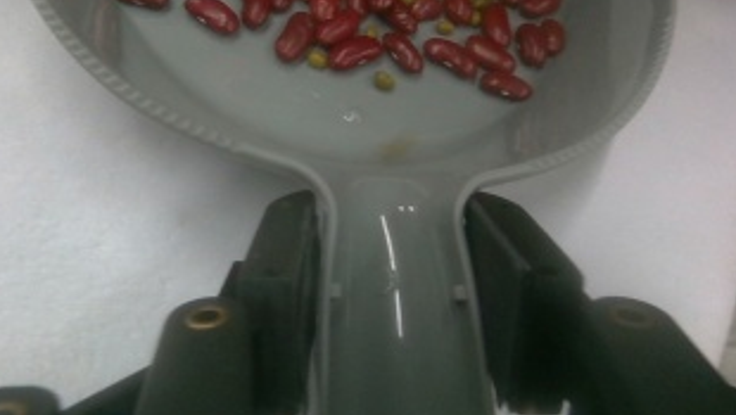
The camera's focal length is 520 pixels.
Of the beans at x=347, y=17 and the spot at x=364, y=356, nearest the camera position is the spot at x=364, y=356.
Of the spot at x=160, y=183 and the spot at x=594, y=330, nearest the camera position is the spot at x=594, y=330.
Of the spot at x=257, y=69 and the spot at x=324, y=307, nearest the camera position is the spot at x=324, y=307.
